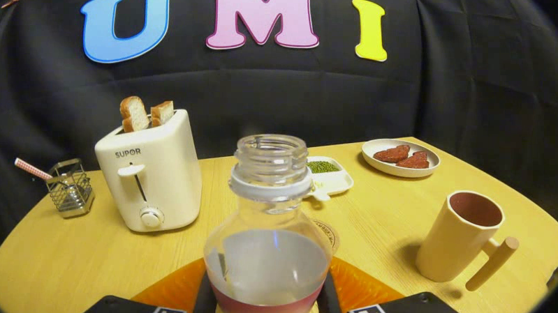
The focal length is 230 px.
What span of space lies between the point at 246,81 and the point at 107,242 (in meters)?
0.565

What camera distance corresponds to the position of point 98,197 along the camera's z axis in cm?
36.6

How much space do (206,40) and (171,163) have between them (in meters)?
0.469

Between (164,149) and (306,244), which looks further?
(164,149)

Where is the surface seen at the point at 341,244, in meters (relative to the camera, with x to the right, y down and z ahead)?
(0.083, 0.131, 0.270)

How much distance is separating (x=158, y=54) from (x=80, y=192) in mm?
445

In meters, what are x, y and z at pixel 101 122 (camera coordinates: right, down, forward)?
(-0.500, -0.117, 0.499)

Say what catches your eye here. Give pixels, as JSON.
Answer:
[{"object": "black cloth wall", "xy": [467, 77]}, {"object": "light wooden table", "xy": [76, 258]}]

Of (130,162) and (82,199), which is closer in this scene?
(130,162)

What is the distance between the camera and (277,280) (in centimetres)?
8.0

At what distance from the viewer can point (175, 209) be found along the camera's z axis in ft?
0.928

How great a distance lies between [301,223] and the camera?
0.096 m

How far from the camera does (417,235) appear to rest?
266 millimetres

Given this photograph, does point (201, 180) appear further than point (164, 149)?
Yes

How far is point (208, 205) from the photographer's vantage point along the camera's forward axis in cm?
36.9

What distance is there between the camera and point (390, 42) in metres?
0.737

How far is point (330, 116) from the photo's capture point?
751 mm

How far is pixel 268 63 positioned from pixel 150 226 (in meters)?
0.567
